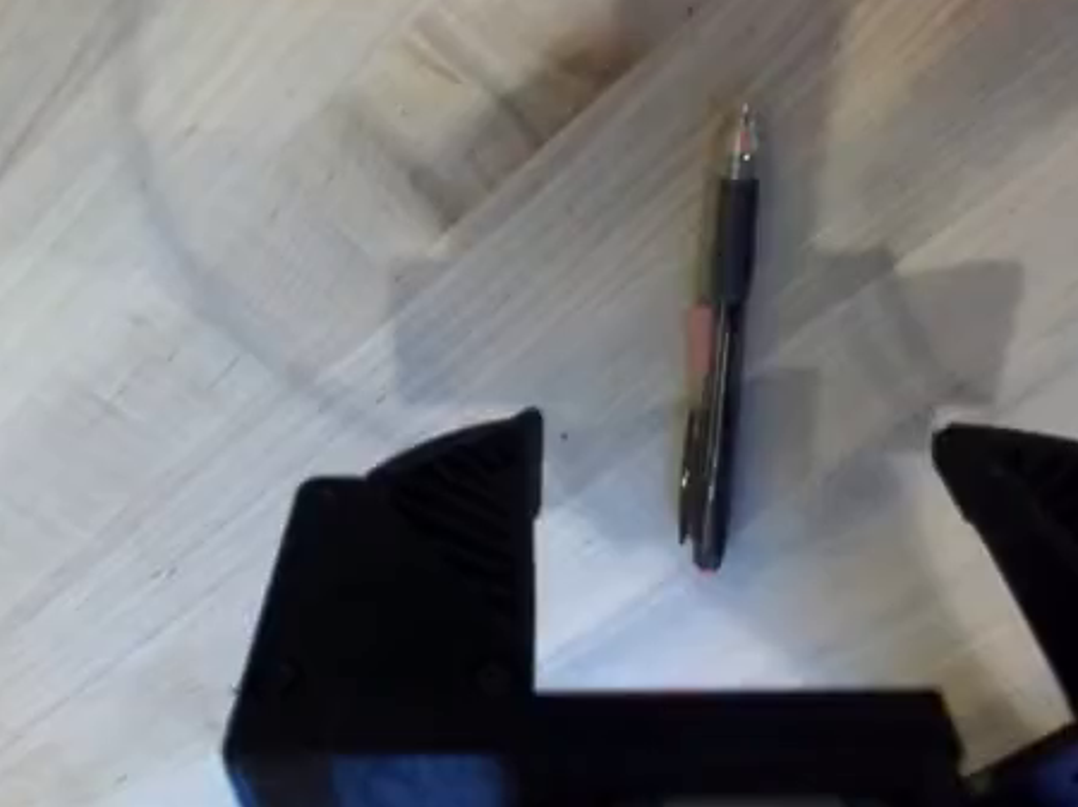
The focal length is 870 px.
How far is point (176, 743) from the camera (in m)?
0.333
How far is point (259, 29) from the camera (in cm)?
23.0
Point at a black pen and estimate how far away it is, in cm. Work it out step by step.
Position in the image: (717, 324)
Endpoints: (696, 562), (738, 114)
Span in the image = √((738 - 696)² + (562 - 114)²) = 450 px
Real span ≈ 14.0 cm
Distance from the camera = focal length · real span / span in the image = 870 · 14.0 / 450 = 27.1 cm
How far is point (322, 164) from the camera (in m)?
0.244
